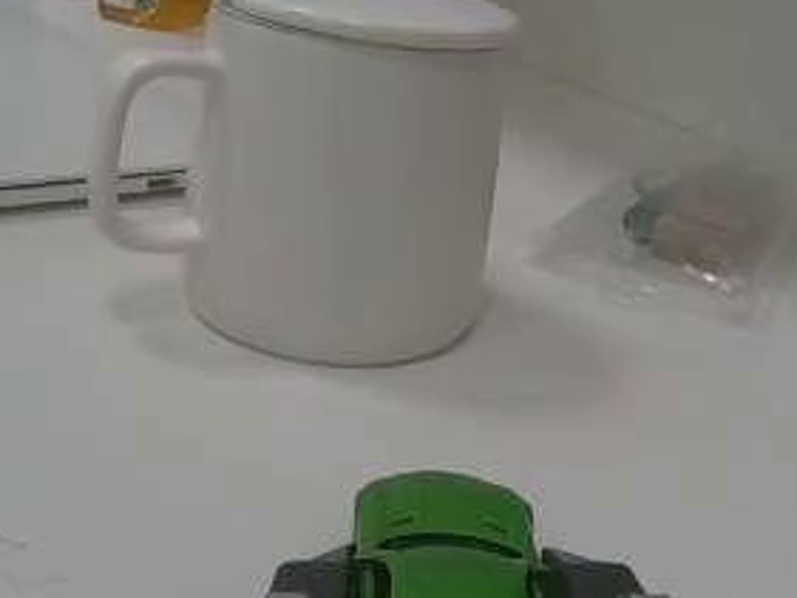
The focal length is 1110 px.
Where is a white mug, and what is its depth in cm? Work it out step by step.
Pixel: (344, 162)
Edge pixels: (97, 139), (491, 184)
Size in the image = √((491 - 97)² + (184 - 139)²) = 397 px
True size ≈ 10.8 cm
Depth = focal length · true size / size in the image = 1110 · 10.8 / 397 = 30.2 cm
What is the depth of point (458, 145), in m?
0.298
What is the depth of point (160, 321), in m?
0.326
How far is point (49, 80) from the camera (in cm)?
50.8
